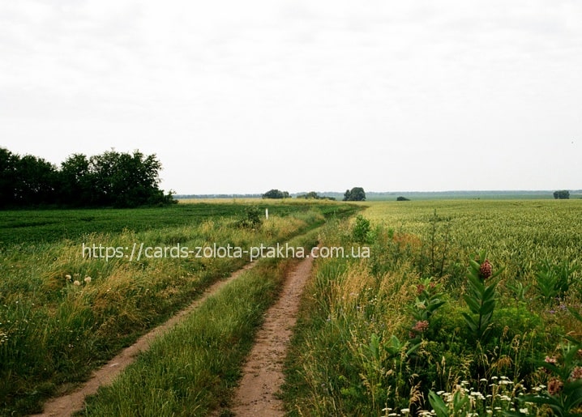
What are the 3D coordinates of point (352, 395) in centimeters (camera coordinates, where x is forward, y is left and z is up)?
(433, -72, -222)

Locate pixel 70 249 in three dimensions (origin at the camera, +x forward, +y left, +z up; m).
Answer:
(11.37, 6.87, -1.29)

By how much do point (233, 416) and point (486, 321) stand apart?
3.45 m

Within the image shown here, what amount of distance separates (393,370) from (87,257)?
402 inches

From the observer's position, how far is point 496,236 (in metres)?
13.9

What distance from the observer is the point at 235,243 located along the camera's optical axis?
17.3 m

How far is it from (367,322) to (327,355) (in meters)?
0.81

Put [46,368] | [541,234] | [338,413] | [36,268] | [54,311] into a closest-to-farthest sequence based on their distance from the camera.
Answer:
[338,413]
[46,368]
[54,311]
[36,268]
[541,234]

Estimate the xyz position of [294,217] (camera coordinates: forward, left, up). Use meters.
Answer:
(33.50, -0.33, -0.82)

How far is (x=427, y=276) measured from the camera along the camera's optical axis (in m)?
8.42

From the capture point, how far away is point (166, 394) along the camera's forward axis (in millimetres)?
4777

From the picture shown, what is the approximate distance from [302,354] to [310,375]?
105 cm

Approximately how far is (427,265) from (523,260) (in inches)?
102

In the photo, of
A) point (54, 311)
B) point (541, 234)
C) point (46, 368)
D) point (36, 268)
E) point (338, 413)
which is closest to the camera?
point (338, 413)

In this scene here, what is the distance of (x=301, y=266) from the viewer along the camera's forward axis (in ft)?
48.2

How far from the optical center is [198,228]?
786 inches

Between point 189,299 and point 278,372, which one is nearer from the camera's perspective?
point 278,372

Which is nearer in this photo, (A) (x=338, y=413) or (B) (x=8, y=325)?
(A) (x=338, y=413)

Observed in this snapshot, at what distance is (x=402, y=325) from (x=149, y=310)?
6.27m

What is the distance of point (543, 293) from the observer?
6.55 meters

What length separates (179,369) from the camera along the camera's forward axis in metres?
5.44

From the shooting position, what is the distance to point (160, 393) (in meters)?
4.79

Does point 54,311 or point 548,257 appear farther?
point 548,257
